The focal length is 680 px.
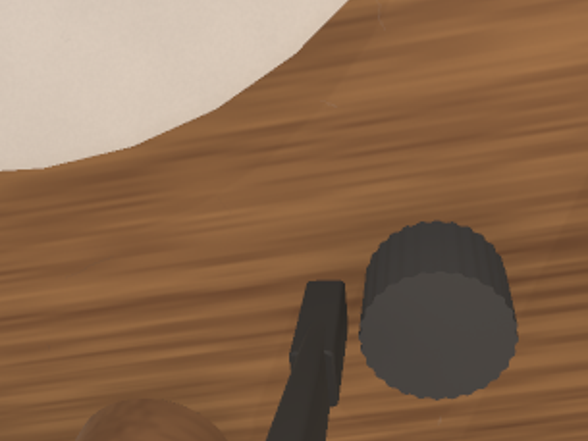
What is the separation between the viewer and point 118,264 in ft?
0.573

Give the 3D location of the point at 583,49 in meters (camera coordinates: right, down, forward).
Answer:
(0.059, -0.035, 0.130)

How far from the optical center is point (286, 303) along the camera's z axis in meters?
0.173

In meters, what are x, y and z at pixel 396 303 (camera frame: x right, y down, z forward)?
(0.021, 0.017, 0.142)

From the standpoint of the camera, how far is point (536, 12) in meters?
0.129

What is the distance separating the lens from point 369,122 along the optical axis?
0.479 feet

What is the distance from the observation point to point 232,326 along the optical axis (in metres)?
0.179

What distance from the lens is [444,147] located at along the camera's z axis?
146 millimetres

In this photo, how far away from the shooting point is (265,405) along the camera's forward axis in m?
0.190

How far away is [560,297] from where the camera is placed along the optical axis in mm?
160

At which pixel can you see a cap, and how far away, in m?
(436, 312), 0.142 m
